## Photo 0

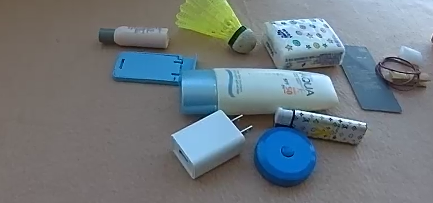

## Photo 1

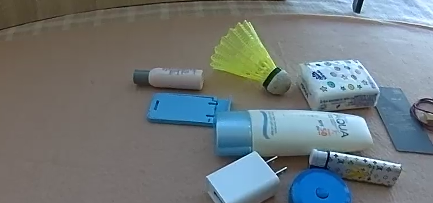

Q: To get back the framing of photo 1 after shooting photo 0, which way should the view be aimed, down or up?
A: up
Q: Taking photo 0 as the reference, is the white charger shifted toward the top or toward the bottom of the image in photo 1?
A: toward the bottom
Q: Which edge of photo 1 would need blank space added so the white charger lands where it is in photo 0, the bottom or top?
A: bottom
